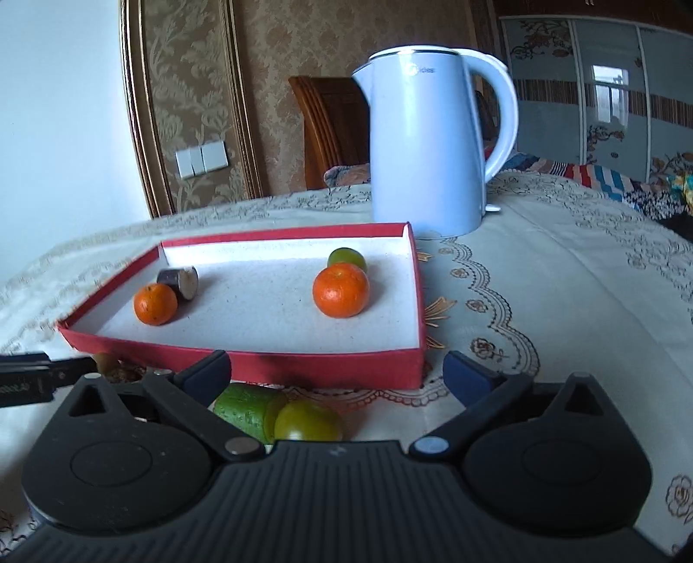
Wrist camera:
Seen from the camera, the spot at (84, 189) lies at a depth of 77.6 centimetres.
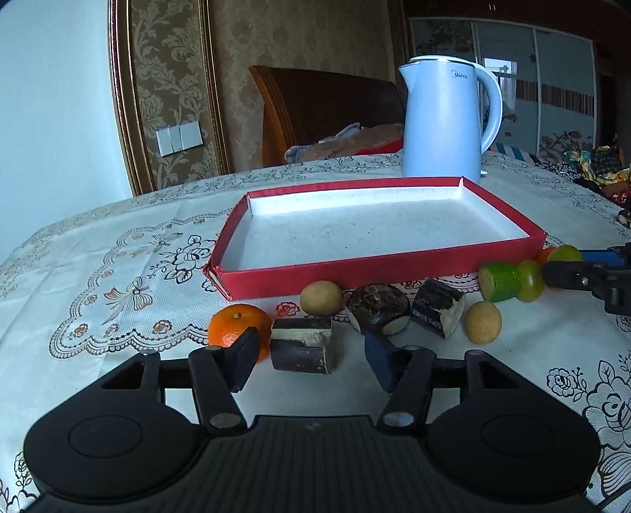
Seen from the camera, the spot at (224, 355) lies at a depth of 10.5 centimetres.
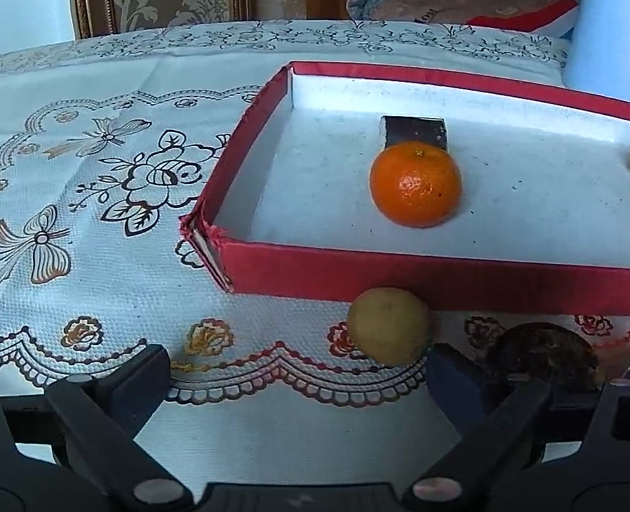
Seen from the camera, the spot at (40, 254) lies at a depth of 20.2 centimetres.
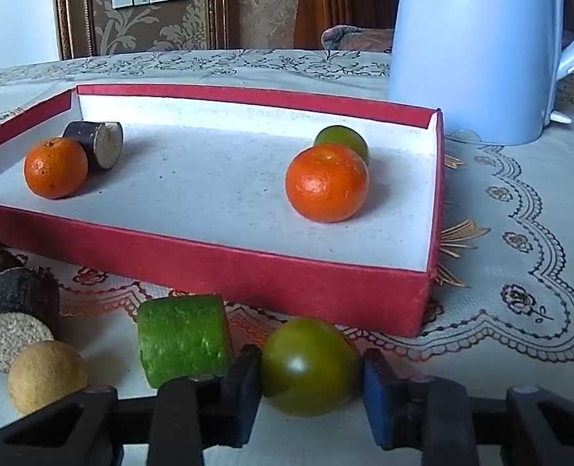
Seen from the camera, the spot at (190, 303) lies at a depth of 14.1 centimetres.
